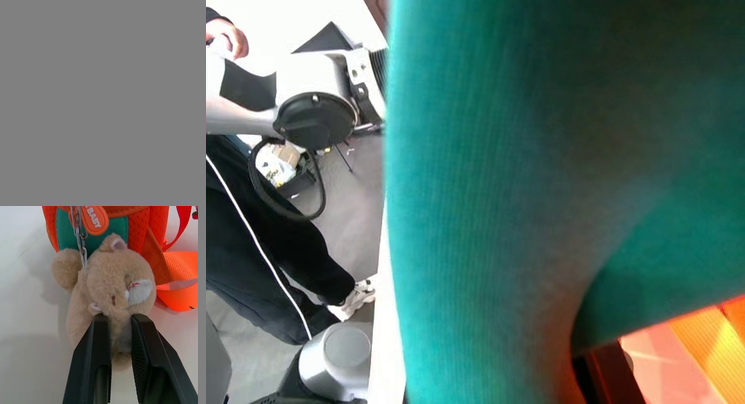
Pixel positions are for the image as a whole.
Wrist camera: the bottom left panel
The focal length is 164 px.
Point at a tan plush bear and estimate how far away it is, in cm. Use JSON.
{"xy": [109, 290], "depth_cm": 8.7}
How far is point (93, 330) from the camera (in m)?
0.07
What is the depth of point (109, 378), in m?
0.06
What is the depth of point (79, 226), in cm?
9.5
